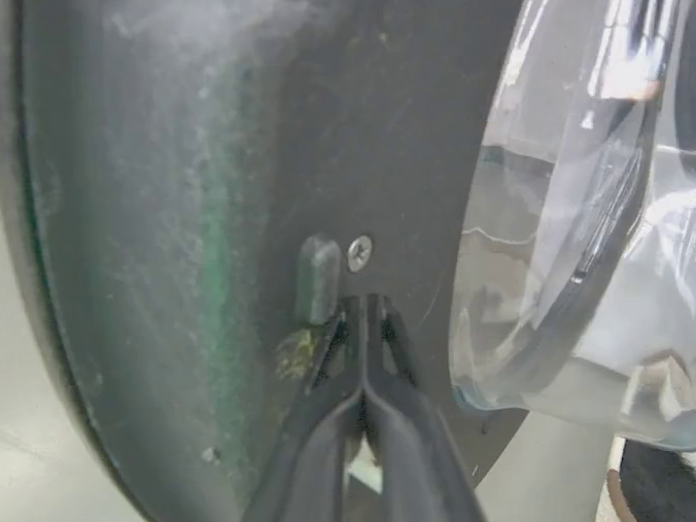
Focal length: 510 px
How far away from the viewer does the surface at <14, 369> sit, in m? Number only.

0.814

I'd like the distance from the camera to the surface at <548, 429>. (in m) Number only.

0.634

Compare the depth of the surface at <575, 487> and the surface at <19, 409>; which is closer to the camera?

surface at <575, 487>

From this vantage point, how far off is the surface at <37, 489>, in m? Number only.

0.652

Report the point-to-point distance between the surface at <53, 475> and the surface at <19, 409>. (in m) Number only.

0.145

